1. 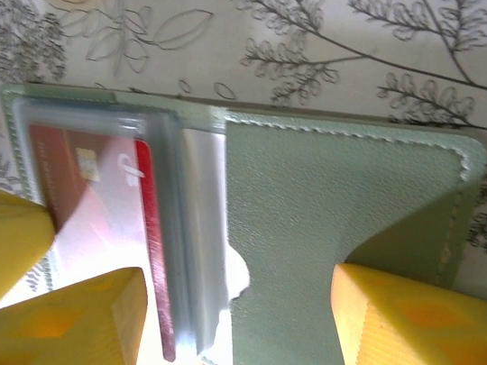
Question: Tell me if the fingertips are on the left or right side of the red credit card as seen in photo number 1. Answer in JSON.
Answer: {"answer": "right"}

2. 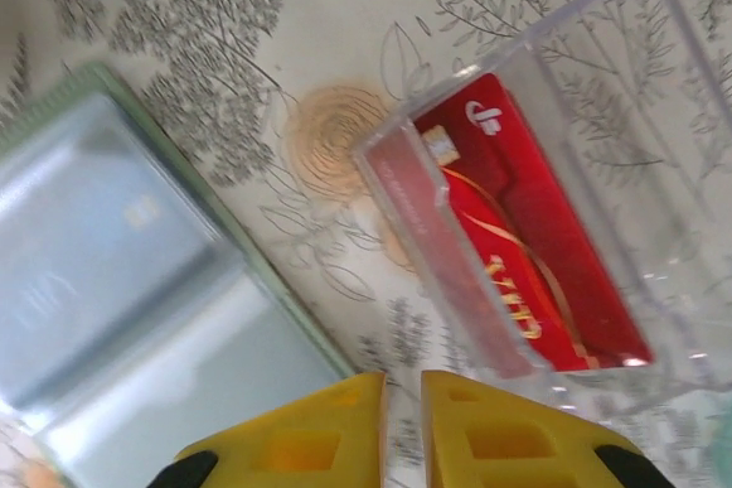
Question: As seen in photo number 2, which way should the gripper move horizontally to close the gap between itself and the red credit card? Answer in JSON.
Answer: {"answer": "right"}

